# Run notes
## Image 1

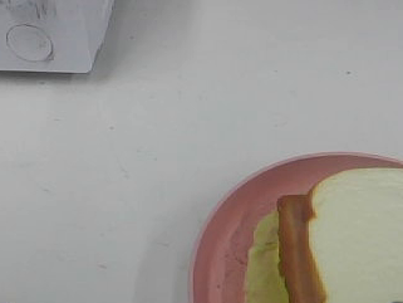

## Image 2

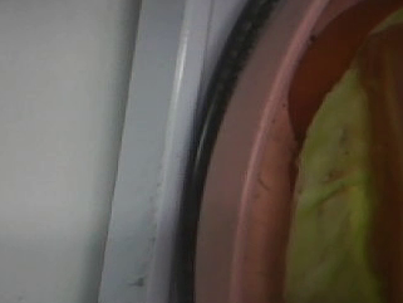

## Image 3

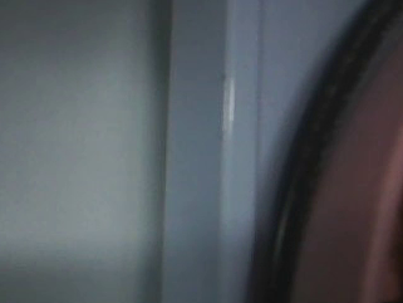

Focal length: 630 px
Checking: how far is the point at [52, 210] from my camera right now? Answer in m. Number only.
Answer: 0.15
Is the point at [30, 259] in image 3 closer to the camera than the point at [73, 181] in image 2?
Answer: yes
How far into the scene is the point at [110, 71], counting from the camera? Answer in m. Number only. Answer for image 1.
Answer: 0.56
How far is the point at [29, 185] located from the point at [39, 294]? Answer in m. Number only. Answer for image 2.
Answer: 0.04
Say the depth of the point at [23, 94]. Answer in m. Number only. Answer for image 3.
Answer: 0.15
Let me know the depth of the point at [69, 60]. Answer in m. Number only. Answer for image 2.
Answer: 0.20
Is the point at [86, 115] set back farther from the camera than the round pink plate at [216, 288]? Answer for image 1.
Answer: yes
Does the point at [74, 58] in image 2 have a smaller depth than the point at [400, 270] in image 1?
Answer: yes
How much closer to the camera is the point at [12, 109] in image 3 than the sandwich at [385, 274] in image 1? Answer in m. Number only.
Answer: 0.20
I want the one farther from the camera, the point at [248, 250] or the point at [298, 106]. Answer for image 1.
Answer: point at [298, 106]
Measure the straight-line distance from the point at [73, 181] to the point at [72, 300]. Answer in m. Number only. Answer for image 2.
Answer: 0.04
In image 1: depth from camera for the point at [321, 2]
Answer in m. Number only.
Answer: 0.63
